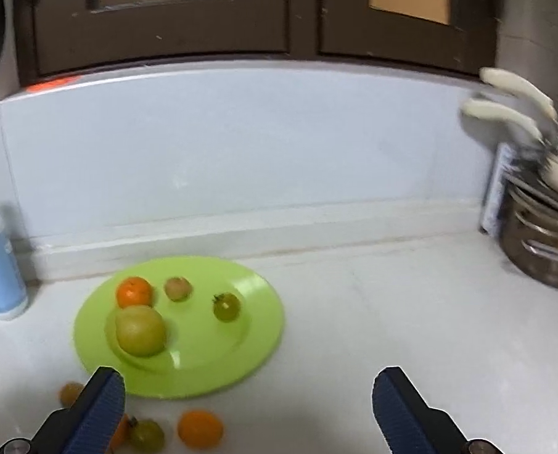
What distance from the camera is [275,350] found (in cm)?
36.8

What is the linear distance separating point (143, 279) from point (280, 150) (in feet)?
0.770

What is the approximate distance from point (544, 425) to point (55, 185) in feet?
2.021

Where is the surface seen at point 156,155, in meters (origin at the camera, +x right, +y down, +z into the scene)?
(-0.148, -0.090, 0.443)

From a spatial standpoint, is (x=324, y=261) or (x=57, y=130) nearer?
(x=57, y=130)

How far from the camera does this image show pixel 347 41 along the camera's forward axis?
0.507m

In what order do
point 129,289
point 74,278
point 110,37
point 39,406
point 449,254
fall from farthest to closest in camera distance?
point 449,254 → point 74,278 → point 110,37 → point 129,289 → point 39,406

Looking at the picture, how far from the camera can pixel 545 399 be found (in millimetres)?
299

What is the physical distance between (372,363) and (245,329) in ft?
0.443

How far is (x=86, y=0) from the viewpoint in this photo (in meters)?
0.387

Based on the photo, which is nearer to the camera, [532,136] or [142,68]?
[142,68]

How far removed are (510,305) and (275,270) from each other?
33.0cm

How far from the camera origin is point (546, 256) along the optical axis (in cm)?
42.9

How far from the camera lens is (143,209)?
18.47 inches

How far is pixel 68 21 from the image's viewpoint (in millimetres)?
389

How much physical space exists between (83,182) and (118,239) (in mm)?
91

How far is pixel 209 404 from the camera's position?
11.91 inches

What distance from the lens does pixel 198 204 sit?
48.8 centimetres

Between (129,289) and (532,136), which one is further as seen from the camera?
(532,136)

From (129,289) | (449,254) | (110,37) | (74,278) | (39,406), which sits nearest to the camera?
(39,406)

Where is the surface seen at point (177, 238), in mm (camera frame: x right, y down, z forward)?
(-132, 14, 485)

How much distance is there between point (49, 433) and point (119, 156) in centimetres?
41.0

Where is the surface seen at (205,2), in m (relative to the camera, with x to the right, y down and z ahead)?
(-0.090, -0.300, 0.434)
